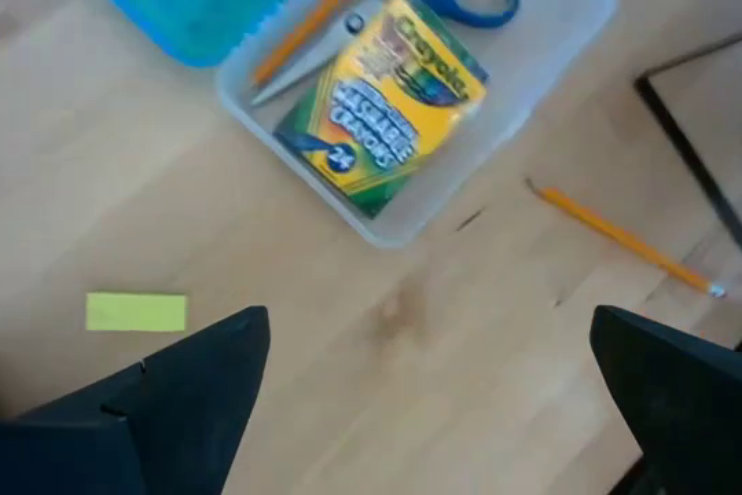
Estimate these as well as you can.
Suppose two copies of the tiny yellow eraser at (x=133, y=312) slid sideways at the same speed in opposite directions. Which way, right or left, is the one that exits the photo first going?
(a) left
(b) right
a
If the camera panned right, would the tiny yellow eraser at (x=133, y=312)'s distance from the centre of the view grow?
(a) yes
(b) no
a
